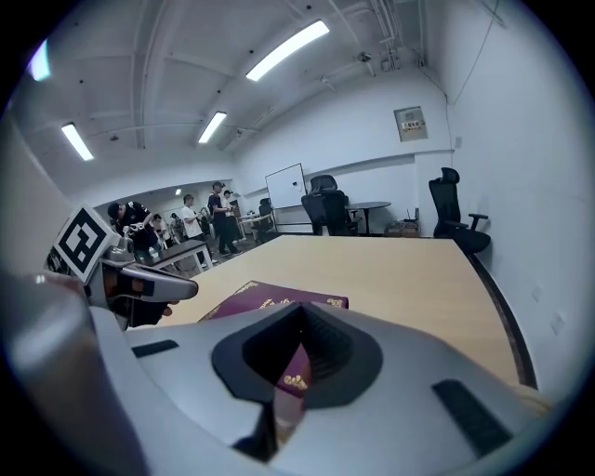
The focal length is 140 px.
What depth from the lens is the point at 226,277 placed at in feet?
1.71

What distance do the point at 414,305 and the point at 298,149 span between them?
3357 mm

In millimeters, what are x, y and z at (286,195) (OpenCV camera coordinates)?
(-374, -930, 3291)

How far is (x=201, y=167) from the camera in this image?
3.53 metres

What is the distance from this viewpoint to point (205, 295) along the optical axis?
0.41 meters

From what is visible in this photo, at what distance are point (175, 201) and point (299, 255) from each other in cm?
505.2

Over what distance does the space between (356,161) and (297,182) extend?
1316 mm

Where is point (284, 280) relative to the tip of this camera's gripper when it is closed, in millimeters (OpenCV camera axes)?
(-51, 99, 342)

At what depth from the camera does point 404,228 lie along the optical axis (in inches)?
77.28

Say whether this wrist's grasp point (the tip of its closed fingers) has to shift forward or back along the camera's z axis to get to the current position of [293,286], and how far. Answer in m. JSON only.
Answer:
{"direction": "forward", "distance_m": 0.298}

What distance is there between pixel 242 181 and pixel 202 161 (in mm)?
1476

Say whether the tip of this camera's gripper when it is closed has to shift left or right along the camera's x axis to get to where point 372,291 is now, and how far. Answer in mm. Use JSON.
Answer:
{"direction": "right", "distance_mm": 184}

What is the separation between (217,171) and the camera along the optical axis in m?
3.95

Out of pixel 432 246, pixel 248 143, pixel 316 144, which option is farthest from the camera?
pixel 248 143

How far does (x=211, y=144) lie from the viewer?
3.60m

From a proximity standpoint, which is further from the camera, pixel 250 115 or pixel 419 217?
pixel 250 115

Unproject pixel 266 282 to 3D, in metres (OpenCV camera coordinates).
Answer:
(-0.122, 0.162, 0.452)

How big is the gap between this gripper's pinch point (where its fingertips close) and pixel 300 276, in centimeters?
35.9

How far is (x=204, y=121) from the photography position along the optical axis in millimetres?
2447

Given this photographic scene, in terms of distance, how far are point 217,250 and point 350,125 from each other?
4.39 meters

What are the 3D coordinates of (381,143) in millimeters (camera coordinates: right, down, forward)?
(1323, -1516, 1919)

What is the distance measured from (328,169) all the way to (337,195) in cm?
168.7

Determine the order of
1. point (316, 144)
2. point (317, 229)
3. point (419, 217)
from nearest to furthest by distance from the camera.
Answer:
point (317, 229) < point (419, 217) < point (316, 144)

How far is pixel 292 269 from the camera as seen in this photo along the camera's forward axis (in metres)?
0.52

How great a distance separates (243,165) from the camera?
4.19m

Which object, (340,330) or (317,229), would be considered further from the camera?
(317,229)

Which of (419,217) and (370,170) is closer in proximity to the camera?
(419,217)
